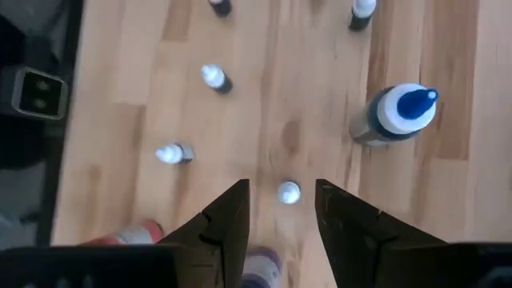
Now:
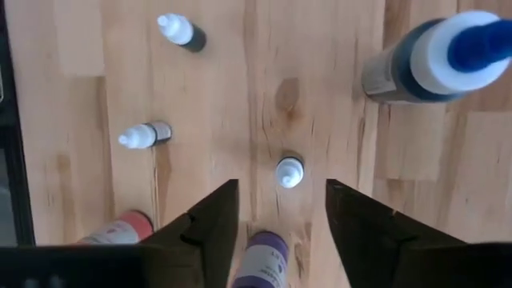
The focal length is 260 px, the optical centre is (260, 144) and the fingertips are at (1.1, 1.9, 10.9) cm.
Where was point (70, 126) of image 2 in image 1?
[108, 143]
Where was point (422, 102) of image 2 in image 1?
[387, 140]
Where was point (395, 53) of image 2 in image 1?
[369, 106]
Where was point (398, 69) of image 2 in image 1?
[371, 116]
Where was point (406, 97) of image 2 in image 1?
[376, 136]
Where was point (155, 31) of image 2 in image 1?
[195, 76]
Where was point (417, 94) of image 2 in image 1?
[382, 133]
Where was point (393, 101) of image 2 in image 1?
[370, 141]
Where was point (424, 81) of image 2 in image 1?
[385, 124]
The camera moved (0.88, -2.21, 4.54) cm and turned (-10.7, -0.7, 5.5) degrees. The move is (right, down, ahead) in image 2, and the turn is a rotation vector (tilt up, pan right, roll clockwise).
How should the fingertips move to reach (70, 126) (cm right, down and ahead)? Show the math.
Match in image 1: (108, 143)
Lens distortion: small
With the camera's turn undone = (108, 143) rotated by (10.7, 0.7, -5.5) degrees = (109, 109)
Parallax in x = 109 - 70 = 39 px
Pixels from centre = 109 - 260 = -151 px
Depth = (focal length * move right - pixels from centre * move ahead) / parallax = (260 * 0.88 - (-151) * 4.54) / 39 = (228.8 - (-685.54)) / 39 = 914.34 / 39 = 23.4 cm
Right of the camera ≈ -17.3 cm
Down from the camera ≈ -1.7 cm
From the fingertips = (right, down, depth) - fingertips = (-17.3, -1.7, 23.4) - (1.1, 1.9, 10.9) = (-18.4, -3.6, 12.5) cm
Between the fingers? no
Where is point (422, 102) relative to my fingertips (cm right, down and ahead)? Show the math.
Match in image 1: (387, 140)
Lens distortion: small
With the camera's turn undone = (387, 140) rotated by (10.7, 0.7, -5.5) degrees = (391, 78)
Parallax in x = 391 - 422 = -31 px
Pixels from centre = 391 - 260 = 131 px
Depth = (focal length * move right - pixels from centre * move ahead) / parallax = (260 * 0.88 - 131 * 4.54) / (-31) = (228.8 - 594.74) / (-31) = -365.94 / (-31) = 11.8 cm
Right of the camera ≈ 7.5 cm
Down from the camera ≈ -2.0 cm
From the fingertips = (right, down, depth) - fingertips = (7.5, -2.0, 11.8) - (1.1, 1.9, 10.9) = (6.4, -3.9, 0.9) cm
Between the fingers? no
